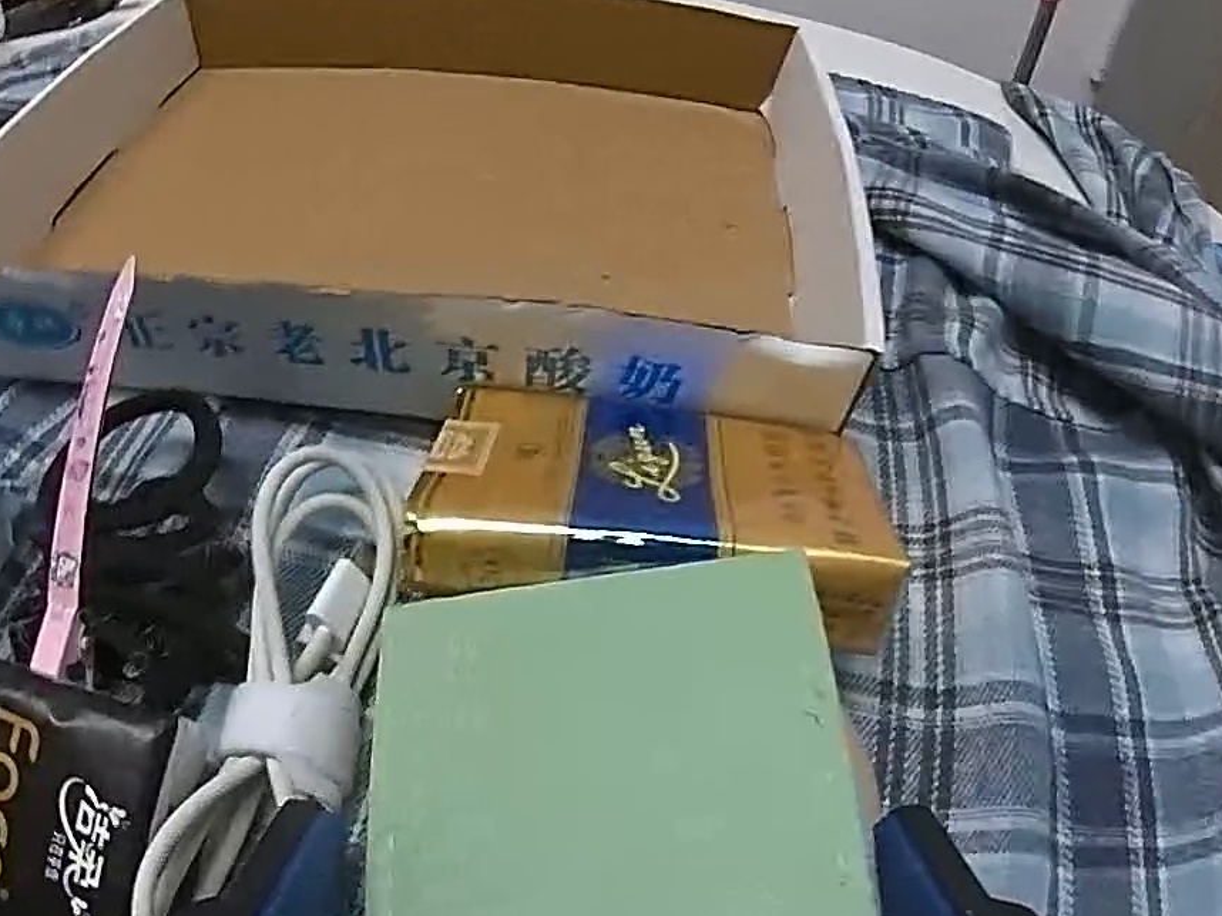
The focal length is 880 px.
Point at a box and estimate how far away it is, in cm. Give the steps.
Pixel: (533, 486)
Edge pixels: (414, 483), (902, 548)
Apparent size = √((902 − 414)² + (548 − 483)²) = 492 px
Physical size ≈ 8.4 cm
Distance from the camera = focal length × physical size / apparent size = 880 × 8.4 / 492 = 15.0 cm
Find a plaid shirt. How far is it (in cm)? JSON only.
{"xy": [1167, 678], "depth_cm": 18.1}
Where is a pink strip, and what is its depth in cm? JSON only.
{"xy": [59, 633], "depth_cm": 13.7}
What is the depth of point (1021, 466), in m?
0.212
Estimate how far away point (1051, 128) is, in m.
0.339
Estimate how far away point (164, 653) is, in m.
0.143
